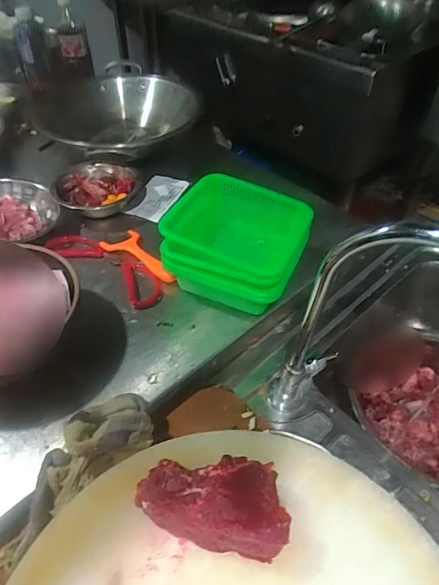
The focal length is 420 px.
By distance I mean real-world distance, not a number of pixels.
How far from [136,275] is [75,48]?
0.790 meters

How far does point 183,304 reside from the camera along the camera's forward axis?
0.630 meters

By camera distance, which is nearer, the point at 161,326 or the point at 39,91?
the point at 161,326

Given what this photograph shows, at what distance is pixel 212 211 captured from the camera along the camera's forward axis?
0.668 m

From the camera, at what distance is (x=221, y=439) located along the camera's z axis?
0.460 meters

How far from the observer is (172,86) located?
106.6 centimetres

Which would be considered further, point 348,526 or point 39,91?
point 39,91

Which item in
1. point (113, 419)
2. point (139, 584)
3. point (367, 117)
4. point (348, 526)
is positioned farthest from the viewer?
point (367, 117)

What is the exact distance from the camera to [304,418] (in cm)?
57.3

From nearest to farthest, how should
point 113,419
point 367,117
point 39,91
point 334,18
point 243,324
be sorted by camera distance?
point 113,419 < point 243,324 < point 39,91 < point 367,117 < point 334,18

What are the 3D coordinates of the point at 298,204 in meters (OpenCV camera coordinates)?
(0.121, -0.134, 0.647)

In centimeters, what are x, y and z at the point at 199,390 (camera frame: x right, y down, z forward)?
(-2.7, 13.0, 56.5)

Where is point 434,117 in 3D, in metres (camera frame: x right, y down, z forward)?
(0.889, -0.723, 1.752)

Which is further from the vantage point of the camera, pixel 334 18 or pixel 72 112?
pixel 334 18

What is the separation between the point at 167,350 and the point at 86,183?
400 millimetres

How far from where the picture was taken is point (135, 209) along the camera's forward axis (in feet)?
2.713

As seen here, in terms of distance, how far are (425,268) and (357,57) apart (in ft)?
4.171

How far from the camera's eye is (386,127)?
1.753 meters

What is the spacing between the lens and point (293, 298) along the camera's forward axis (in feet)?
2.136

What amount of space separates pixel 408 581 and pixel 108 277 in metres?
0.539

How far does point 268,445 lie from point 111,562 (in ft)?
0.607

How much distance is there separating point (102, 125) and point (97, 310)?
2.036 feet

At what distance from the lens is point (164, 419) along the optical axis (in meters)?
0.530
